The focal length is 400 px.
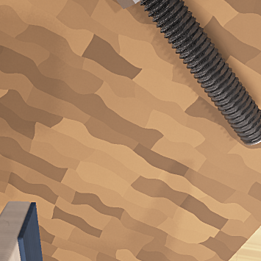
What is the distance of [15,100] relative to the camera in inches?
7.99

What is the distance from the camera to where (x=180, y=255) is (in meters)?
0.24

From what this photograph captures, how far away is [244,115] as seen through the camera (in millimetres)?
179

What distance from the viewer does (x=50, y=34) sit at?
186mm

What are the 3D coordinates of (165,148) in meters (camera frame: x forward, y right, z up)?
(0.211, 0.019, -0.010)

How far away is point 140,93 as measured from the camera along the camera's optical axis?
198mm

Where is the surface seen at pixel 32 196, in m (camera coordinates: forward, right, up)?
(0.230, -0.056, -0.038)

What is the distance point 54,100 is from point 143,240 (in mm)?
101

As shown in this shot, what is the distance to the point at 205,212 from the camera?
0.752ft

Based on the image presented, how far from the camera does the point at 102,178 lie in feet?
0.73

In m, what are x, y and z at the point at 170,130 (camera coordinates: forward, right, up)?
(0.206, 0.021, 0.000)

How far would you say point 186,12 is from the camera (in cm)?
16.2

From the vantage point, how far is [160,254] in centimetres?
24.6
